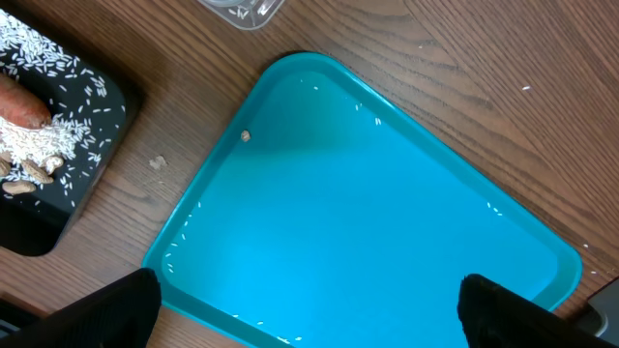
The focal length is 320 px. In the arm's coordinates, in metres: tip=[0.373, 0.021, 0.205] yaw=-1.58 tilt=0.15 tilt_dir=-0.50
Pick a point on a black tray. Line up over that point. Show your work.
Black tray: pixel (37, 222)
Spot straight below the gripper: (293, 140)
Gap right in the picture ≈ -0.248 m
Gap up in the picture ≈ -0.079 m
Picture right, in the arm's axes = (cos(yaw), sin(yaw)) = (cos(-1.58), sin(-1.58)) = (-0.009, -1.000)
Picture up, in the arm's axes = (-sin(yaw), cos(yaw)) = (1.000, -0.009)
Move = gap right × picture right + gap up × picture up = -0.248 × (-0.009, -1.000) + (-0.079) × (1.000, -0.009) = (-0.077, 0.249) m
New position = tip + move = (0.373, 0.021) + (-0.077, 0.249) = (0.296, 0.270) m
Length of the move = √((-0.077)² + 0.249²) = 0.261 m
Lined up to begin with (within 0.02 m)? 0.261 ≥ 0.02, so no
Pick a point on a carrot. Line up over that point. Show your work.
Carrot: pixel (24, 111)
Spot straight below the gripper: (293, 140)
Gap right in the picture ≈ -0.218 m
Gap up in the picture ≈ 0.029 m
Picture right, in the arm's axes = (cos(yaw), sin(yaw)) = (cos(-1.58), sin(-1.58)) = (-0.009, -1.000)
Picture up, in the arm's axes = (-sin(yaw), cos(yaw)) = (1.000, -0.009)
Move = gap right × picture right + gap up × picture up = -0.218 × (-0.009, -1.000) + 0.029 × (1.000, -0.009) = (0.031, 0.218) m
New position = tip + move = (0.373, 0.021) + (0.031, 0.218) = (0.404, 0.239) m
Length of the move = √(0.031² + 0.218²) = 0.220 m
Lined up to begin with (within 0.02 m)? 0.220 ≥ 0.02, so no
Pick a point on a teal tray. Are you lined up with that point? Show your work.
Teal tray: pixel (334, 225)
Spot straight below the gripper: (293, 140)
Gap right in the picture ≈ 0.041 m
Gap up in the picture ≈ -0.091 m
Picture right, in the arm's axes = (cos(yaw), sin(yaw)) = (cos(-1.58), sin(-1.58)) = (-0.009, -1.000)
Picture up, in the arm's axes = (-sin(yaw), cos(yaw)) = (1.000, -0.009)
Move = gap right × picture right + gap up × picture up = 0.041 × (-0.009, -1.000) + (-0.091) × (1.000, -0.009) = (-0.091, -0.040) m
New position = tip + move = (0.373, 0.021) + (-0.091, -0.040) = (0.282, -0.019) m
Length of the move = √((-0.091)² + (-0.040)²) = 0.099 m
Lined up (within 0.02 m)? 0.099 ≥ 0.02, so no
